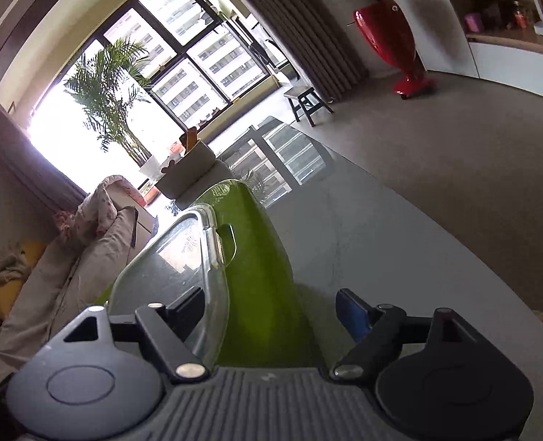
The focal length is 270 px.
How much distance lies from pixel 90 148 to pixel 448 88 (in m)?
3.413

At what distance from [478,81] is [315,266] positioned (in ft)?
4.542

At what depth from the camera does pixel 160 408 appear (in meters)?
0.041

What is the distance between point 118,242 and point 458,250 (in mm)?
1522

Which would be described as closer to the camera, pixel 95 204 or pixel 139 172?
pixel 95 204

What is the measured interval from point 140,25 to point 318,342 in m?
3.731

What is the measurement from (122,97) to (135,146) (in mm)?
638

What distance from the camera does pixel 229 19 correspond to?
2.496 metres

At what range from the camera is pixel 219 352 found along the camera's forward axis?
5.07 inches

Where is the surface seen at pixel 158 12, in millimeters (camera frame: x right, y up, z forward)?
(-1381, 2590, 2378)

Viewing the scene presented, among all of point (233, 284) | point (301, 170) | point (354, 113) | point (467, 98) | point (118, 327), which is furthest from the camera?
point (354, 113)

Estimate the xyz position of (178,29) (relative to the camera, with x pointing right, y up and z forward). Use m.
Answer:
(-1.139, 2.364, 2.561)

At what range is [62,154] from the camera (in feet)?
7.966

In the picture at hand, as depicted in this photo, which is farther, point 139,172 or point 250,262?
point 139,172

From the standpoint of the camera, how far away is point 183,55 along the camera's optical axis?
2.751 m

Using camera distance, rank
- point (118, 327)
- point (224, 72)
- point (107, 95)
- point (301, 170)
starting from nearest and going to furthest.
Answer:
point (118, 327) < point (301, 170) < point (107, 95) < point (224, 72)

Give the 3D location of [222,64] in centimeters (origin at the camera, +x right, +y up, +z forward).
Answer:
(-60.6, 193.7, 291.6)

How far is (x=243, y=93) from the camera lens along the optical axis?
312.0cm

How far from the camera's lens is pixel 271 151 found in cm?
67.2

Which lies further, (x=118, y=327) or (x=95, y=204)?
(x=95, y=204)

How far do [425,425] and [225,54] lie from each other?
3.554 metres

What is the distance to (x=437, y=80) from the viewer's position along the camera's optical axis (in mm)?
1140

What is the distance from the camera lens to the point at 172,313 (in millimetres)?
97
